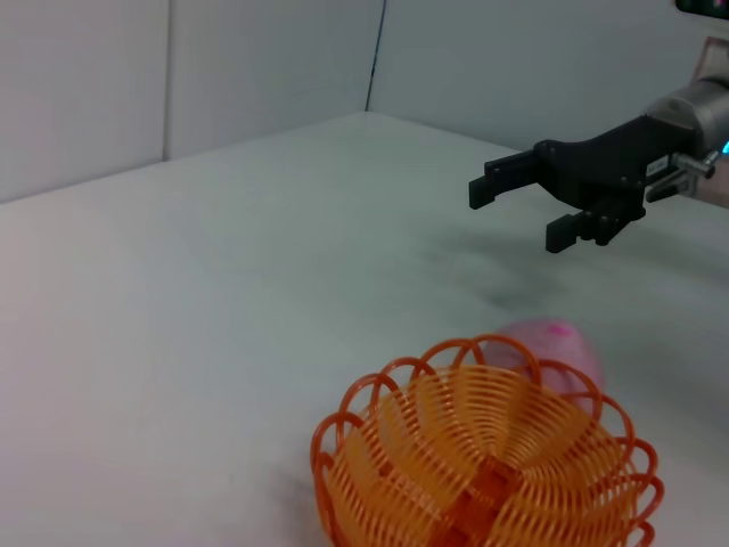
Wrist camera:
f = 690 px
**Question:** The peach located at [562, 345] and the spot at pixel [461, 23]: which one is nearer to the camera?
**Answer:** peach located at [562, 345]

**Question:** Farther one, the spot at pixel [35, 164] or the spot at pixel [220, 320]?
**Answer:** spot at pixel [35, 164]

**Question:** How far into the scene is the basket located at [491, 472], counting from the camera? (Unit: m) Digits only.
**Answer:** 0.305

